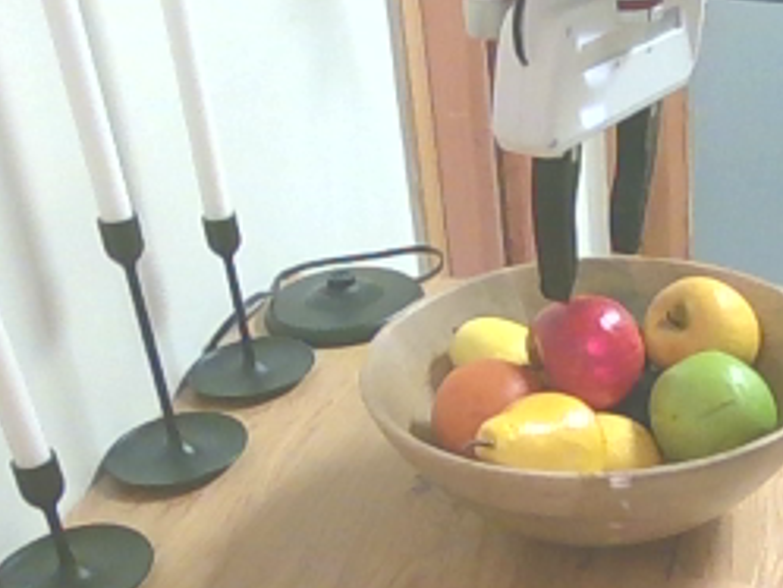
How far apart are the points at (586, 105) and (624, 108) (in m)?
0.050
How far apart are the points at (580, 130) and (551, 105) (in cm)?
3.9
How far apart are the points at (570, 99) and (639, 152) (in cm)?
13.0
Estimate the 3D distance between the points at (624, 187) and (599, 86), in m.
0.118
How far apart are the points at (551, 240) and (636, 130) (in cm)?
10.3
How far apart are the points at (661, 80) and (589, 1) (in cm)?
11.7
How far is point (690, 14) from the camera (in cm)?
75.1
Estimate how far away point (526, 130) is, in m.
0.631
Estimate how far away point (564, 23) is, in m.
0.615
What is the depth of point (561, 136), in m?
0.641
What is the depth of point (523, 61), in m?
0.620
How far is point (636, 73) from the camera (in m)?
0.706
